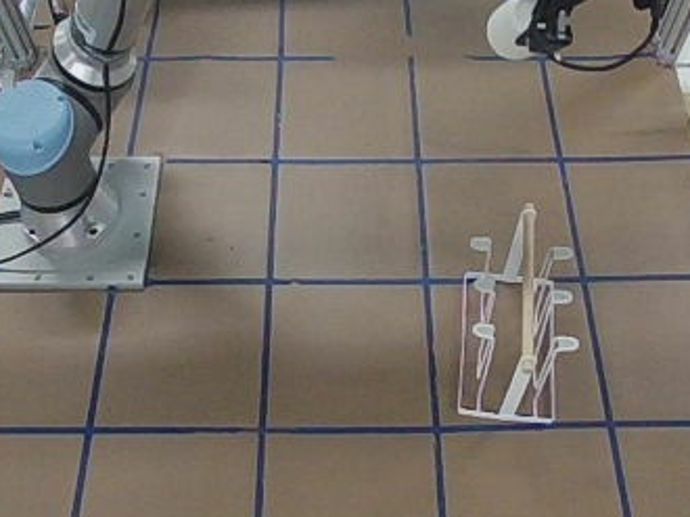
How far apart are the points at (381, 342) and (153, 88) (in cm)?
64.6
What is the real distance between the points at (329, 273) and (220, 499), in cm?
38.0
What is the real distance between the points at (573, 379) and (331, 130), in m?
0.591
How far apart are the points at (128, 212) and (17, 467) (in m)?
0.423
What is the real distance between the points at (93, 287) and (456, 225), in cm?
57.4
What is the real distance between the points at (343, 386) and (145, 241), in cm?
39.4
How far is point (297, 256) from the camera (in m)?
1.202
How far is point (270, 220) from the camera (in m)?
1.237
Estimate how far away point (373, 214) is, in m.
1.246
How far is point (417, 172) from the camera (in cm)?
128.8
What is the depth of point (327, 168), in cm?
129.5
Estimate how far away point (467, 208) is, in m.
1.253
